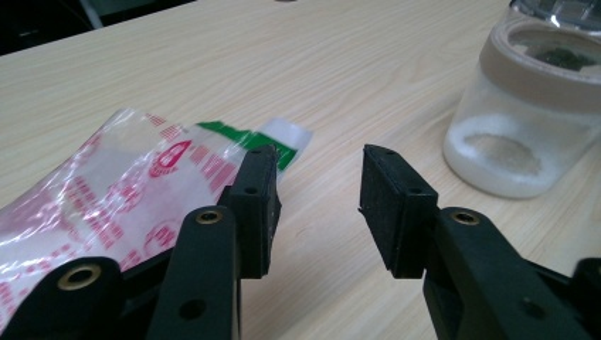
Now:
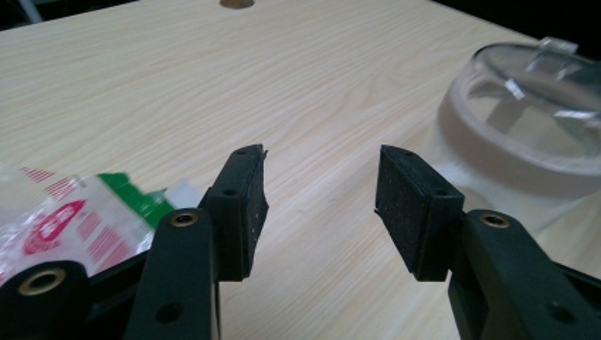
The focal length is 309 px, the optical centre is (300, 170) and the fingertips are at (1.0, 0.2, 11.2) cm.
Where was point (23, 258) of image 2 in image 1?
[150, 180]
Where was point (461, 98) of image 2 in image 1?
[503, 41]
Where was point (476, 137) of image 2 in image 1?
[524, 68]
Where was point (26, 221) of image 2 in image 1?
[145, 158]
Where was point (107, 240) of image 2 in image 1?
[214, 163]
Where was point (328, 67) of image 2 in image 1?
[376, 48]
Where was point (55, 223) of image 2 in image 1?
[171, 155]
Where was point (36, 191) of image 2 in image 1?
[154, 133]
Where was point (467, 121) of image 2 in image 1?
[512, 57]
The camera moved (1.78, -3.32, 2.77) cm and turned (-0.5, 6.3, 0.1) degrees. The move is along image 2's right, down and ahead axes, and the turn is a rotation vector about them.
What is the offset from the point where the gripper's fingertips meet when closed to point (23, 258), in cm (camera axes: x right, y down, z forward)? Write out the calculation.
In image 1: (150, 180)
Lens distortion: small
Without the rotation = (150, 180) rotated by (0.5, -6.3, -0.1) degrees = (106, 178)
Disparity in x = 106 - 23 = 83 px
Pixels from centre = 106 - 300 = -194 px
Depth = (focal length * move right - pixels from centre * move ahead) / disparity = (309 * 1.78 - (-194) * 2.77) / 83 = (550.02 - (-537.38)) / 83 = 1087.4 / 83 = 13.1 cm
Right of the camera ≈ -11.9 cm
Down from the camera ≈ 3.8 cm
Offset = (right, down, depth) - fingertips = (-11.9, 3.8, 13.1) - (1.0, 0.2, 11.2) = (-12.9, 3.6, 1.9) cm
Would the fingertips close on that exact spot? no
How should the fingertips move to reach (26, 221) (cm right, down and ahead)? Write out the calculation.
In image 1: (145, 158)
Lens distortion: small
Without the rotation = (145, 158) rotated by (0.5, -6.3, -0.1) degrees = (100, 155)
Disparity in x = 100 - 26 = 74 px
Pixels from centre = 100 - 300 = -200 px
Depth = (focal length * move right - pixels from centre * move ahead) / disparity = (309 * 1.78 - (-200) * 2.77) / 74 = (550.02 - (-554)) / 74 = 1104.02 / 74 = 14.9 cm
Right of the camera ≈ -13.4 cm
Down from the camera ≈ 2.5 cm
Offset = (right, down, depth) - fingertips = (-13.4, 2.5, 14.9) - (1.0, 0.2, 11.2) = (-14.4, 2.3, 3.7) cm
Would the fingertips close on that exact spot? no
